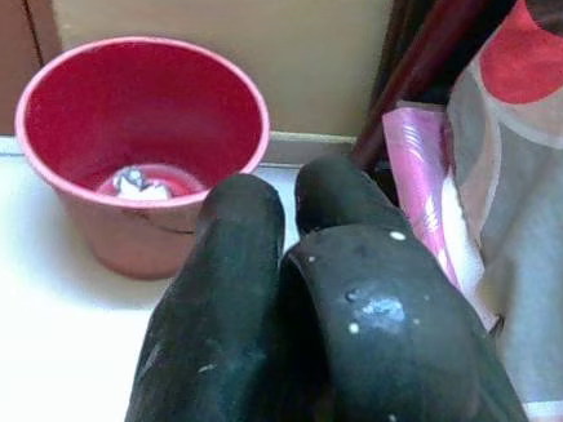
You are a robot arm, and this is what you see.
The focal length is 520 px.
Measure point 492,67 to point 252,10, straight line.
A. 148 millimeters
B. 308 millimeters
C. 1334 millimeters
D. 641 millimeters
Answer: B
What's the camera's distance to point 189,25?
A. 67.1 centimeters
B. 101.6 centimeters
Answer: A
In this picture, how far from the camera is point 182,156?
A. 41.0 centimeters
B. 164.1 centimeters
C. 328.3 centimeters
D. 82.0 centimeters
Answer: D
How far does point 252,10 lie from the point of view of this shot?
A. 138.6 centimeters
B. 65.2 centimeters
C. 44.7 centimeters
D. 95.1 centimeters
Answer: B
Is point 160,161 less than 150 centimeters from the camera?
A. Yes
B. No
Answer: A
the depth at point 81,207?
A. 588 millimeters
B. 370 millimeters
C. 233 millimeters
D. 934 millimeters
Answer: A
